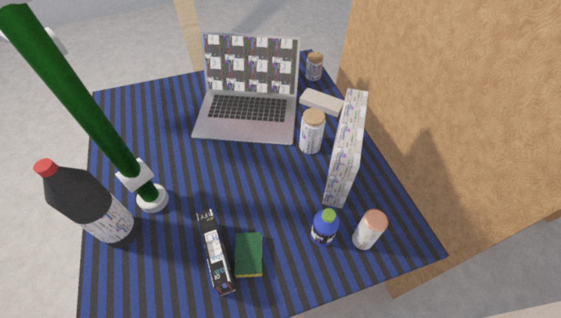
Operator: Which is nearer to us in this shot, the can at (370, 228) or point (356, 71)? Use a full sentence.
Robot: Between the can at (370, 228) and point (356, 71), the lens is nearest to the can at (370, 228).
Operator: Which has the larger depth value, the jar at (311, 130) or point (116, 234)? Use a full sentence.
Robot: Between the jar at (311, 130) and point (116, 234), the object deeper in the scene is the jar at (311, 130).
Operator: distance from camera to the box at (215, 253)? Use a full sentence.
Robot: In this image, the depth of the box at (215, 253) is roughly 24.4 inches.
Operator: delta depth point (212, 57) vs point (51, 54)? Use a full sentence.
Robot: The front-to-back separation from point (51, 54) back to point (212, 57) is 22.5 inches.
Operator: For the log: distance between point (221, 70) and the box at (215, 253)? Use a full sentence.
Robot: The direct distance between point (221, 70) and the box at (215, 253) works out to 25.4 inches.
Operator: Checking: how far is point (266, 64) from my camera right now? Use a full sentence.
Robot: Point (266, 64) is at a depth of 38.4 inches.
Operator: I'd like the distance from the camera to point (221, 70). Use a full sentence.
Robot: Measured from the camera, point (221, 70) is 39.4 inches away.
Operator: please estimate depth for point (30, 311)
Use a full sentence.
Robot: The camera sees point (30, 311) at a depth of 55.7 inches.
